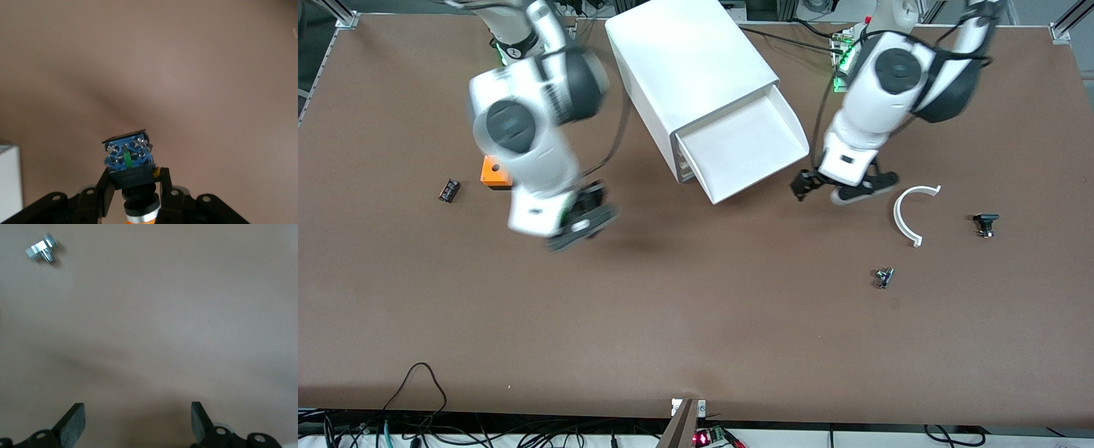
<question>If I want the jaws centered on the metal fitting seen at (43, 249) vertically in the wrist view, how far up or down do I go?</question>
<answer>Up: 21.2 centimetres.</answer>
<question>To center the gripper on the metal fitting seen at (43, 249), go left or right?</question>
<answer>Left.</answer>
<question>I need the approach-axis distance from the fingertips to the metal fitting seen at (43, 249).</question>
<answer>19.0 centimetres.</answer>
